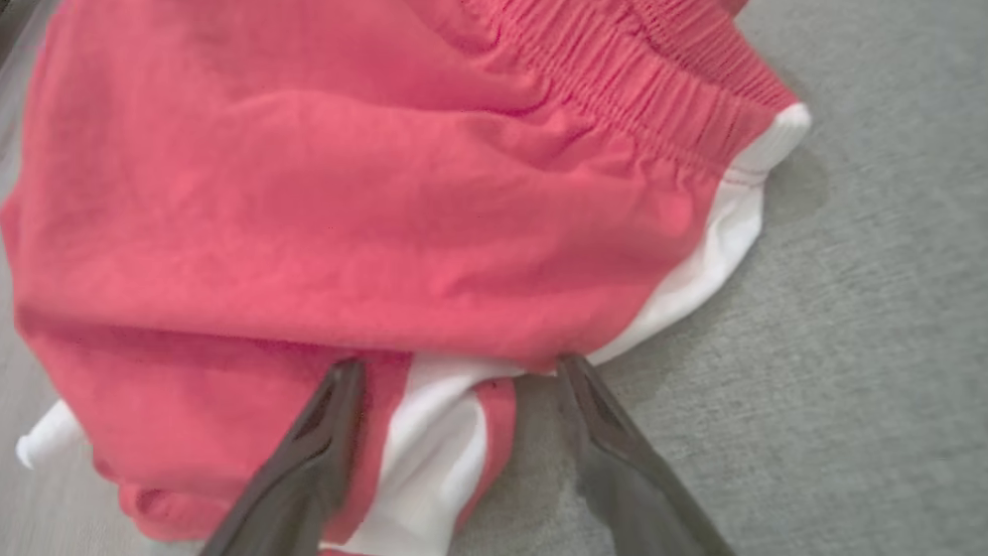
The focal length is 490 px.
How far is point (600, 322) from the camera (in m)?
0.104
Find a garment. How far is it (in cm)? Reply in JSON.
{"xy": [341, 169], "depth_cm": 9.6}
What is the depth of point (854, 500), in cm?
8.8
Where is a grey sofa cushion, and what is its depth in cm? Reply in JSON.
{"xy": [896, 366], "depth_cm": 9.4}
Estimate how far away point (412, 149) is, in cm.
9.6
